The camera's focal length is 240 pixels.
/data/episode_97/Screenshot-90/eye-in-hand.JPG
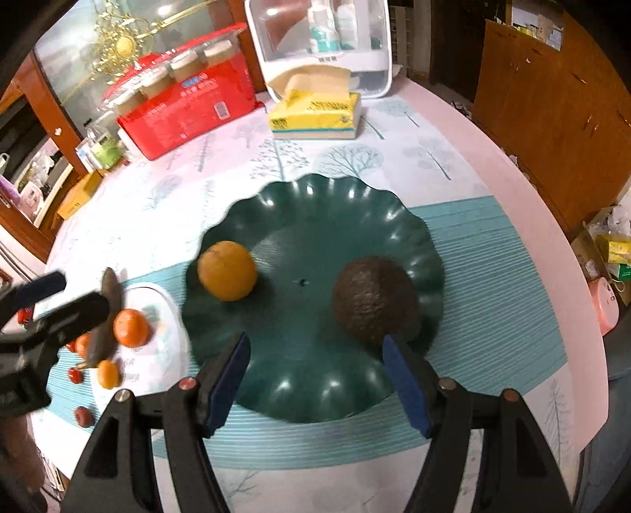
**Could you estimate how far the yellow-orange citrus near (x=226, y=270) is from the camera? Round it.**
7 in

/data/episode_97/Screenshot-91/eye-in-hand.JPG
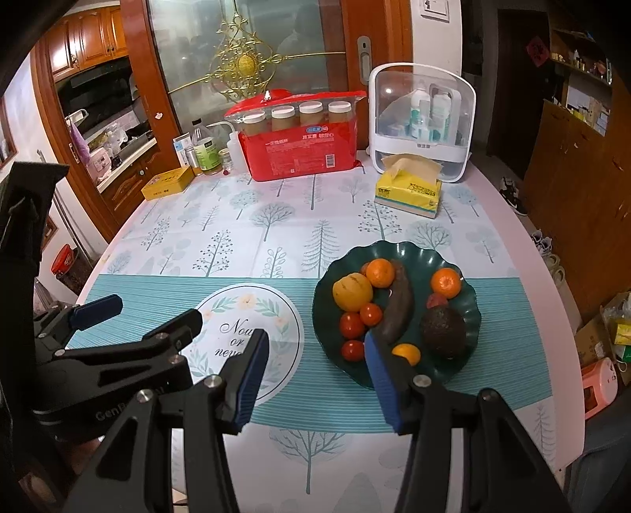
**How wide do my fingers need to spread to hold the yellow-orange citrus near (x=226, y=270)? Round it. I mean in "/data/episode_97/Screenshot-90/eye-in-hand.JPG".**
2 in

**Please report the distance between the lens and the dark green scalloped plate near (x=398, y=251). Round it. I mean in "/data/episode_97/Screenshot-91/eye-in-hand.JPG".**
15 in

